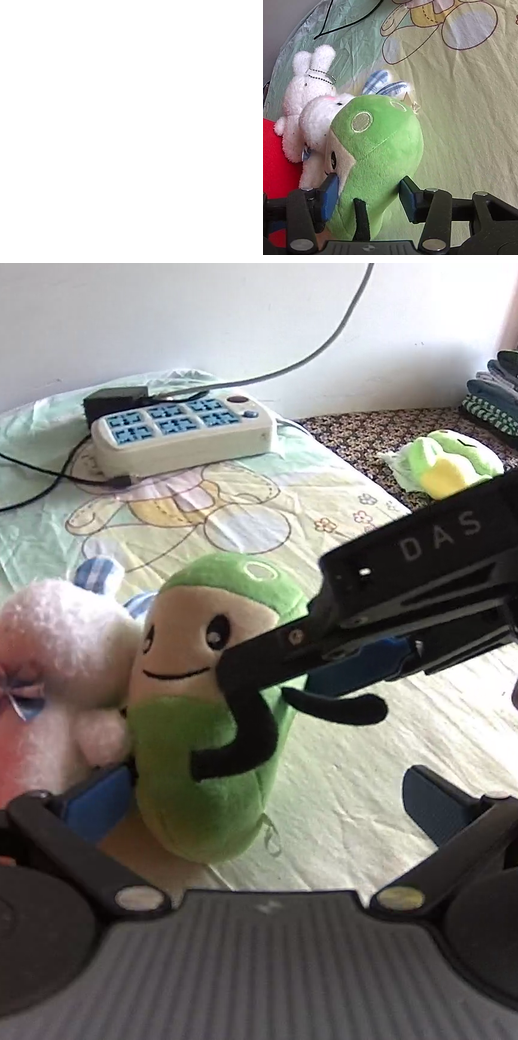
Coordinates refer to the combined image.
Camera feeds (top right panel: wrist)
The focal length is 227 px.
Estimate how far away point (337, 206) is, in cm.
12.5
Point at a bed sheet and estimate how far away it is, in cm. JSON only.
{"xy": [491, 124], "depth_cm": 15.2}
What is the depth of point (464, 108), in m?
0.174
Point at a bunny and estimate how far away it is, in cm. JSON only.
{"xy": [309, 73], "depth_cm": 28.1}
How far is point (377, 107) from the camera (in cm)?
13.0
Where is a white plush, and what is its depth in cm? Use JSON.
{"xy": [321, 121], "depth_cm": 20.8}
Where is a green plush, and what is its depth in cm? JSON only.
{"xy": [382, 158], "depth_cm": 12.0}
